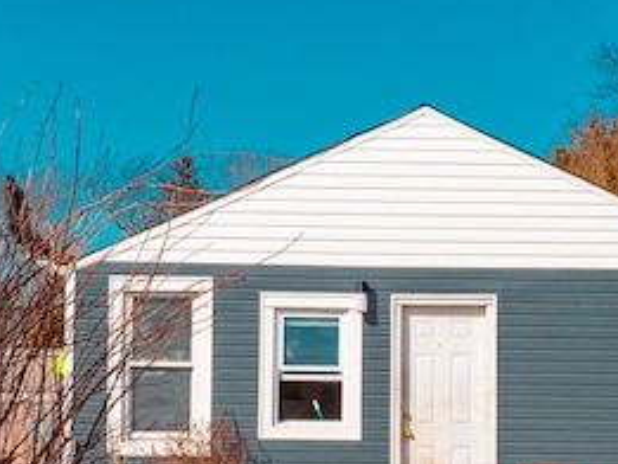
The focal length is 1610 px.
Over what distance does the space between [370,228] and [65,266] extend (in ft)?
32.3

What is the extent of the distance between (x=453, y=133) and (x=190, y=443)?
140 inches

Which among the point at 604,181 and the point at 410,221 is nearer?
the point at 410,221

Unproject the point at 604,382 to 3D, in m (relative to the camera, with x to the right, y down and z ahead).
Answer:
(2.62, 1.33, 14.07)

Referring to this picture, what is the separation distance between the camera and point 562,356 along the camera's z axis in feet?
46.3

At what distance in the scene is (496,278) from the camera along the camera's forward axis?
46.5 ft

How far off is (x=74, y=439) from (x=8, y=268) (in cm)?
55

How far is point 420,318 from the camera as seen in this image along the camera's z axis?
1426 cm

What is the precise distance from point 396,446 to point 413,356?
2.68 ft

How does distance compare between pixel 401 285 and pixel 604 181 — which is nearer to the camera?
pixel 401 285

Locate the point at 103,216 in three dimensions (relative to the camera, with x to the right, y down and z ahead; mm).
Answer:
(-563, -40, 4498)

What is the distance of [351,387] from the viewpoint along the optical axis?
1408 centimetres

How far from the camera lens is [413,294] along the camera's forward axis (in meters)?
14.2

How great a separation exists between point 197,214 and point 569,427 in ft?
12.3

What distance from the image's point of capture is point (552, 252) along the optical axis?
14170 millimetres

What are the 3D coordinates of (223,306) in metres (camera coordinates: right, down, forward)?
(-0.74, 0.65, 14.08)

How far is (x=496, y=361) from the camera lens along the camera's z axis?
14117mm

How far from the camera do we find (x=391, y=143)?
14.3 m

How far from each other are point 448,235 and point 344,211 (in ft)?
3.10

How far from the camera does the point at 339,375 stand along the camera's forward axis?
1415 centimetres
